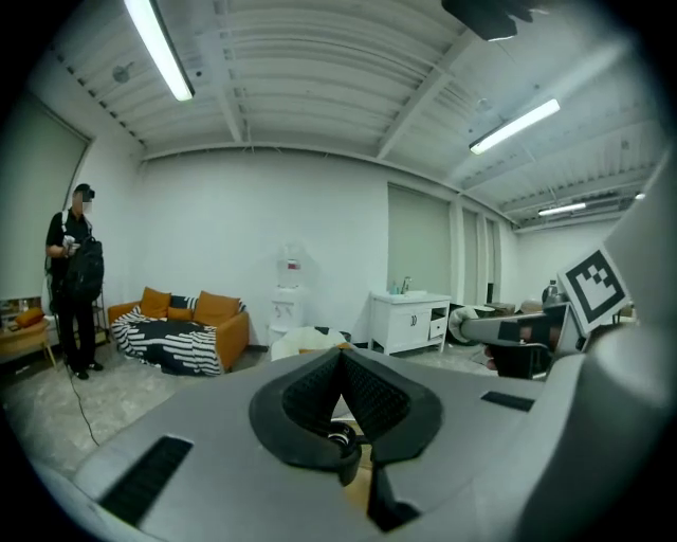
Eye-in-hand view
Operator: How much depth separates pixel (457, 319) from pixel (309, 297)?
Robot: 1.69 metres farther.
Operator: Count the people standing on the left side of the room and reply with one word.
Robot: One
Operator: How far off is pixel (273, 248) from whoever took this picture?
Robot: Somewhere near 1.80 metres.
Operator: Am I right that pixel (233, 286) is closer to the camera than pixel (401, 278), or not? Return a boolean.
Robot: true
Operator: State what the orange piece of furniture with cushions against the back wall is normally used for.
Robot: Sitting and relaxing
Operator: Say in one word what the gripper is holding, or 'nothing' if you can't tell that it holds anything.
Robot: Nothing
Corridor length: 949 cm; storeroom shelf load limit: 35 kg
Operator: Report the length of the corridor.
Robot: 949 cm
